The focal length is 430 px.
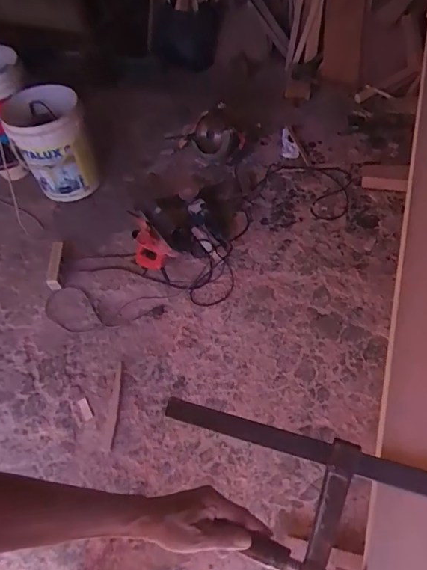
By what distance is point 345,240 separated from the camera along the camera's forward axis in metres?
1.682

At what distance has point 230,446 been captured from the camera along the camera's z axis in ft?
4.152

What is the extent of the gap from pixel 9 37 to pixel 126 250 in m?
1.189

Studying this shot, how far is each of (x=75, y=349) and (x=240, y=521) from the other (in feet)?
3.679

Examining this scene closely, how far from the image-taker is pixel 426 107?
1012mm

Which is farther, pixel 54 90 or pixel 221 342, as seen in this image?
pixel 54 90

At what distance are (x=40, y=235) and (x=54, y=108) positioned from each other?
0.482 m

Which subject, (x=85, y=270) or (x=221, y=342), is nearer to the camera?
(x=221, y=342)

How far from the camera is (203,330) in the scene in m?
1.495

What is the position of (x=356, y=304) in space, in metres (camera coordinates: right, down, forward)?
(0.503, 0.068, 1.500)

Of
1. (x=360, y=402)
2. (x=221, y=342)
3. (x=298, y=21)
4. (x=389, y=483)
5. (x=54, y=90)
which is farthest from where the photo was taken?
(x=298, y=21)

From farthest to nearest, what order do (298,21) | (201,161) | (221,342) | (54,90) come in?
(298,21)
(201,161)
(54,90)
(221,342)

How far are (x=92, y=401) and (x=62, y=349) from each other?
0.750ft

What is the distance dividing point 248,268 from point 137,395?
0.609m

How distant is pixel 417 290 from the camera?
2.169ft

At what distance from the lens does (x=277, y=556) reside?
485 mm

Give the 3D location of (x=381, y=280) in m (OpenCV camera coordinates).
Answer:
(0.617, -0.017, 1.565)

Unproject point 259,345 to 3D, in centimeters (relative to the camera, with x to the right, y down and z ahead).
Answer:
(15.8, 20.8, 145.5)

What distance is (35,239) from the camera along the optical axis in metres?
1.740

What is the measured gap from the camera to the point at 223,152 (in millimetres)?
1904

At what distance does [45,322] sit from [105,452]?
531mm

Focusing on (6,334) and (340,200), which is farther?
(340,200)

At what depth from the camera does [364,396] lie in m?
1.318
